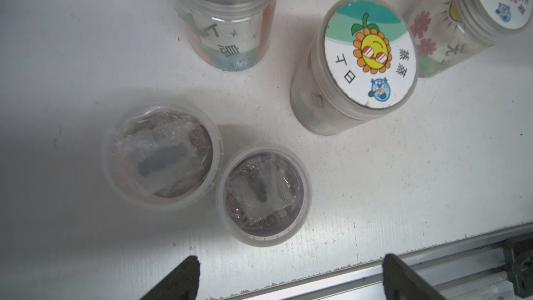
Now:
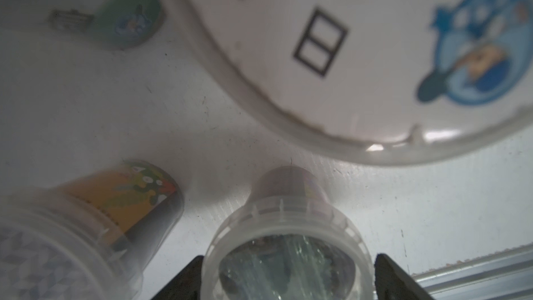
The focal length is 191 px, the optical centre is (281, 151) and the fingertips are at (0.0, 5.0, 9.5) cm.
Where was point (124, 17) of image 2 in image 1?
[244, 58]
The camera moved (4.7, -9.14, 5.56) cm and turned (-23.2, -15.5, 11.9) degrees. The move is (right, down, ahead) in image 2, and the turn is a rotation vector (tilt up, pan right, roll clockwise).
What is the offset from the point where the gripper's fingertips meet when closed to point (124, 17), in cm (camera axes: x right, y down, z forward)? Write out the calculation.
Match in image 1: (244, 58)
Lens distortion: small
With the camera's turn undone = (244, 58) rotated by (23.2, 15.5, -11.9) degrees = (259, -54)
Shift in x = 259 - 124 = 135 px
Pixels from centre = 259 - 281 = -22 px
Depth = (focal length · move right - pixels from centre · move ahead) / shift = (191 · 4.7 - (-22) · 5.56) / 135 = (897.7 - (-122.32)) / 135 = 1020.02 / 135 = 7.6 cm
Right of the camera ≈ -6.3 cm
Down from the camera ≈ -5.0 cm
From the fingertips = (right, down, depth) - fingertips = (-6.3, -5.0, 7.6) - (0.0, 5.0, 9.5) = (-6.3, -10.0, -1.9) cm
Between the fingers? no
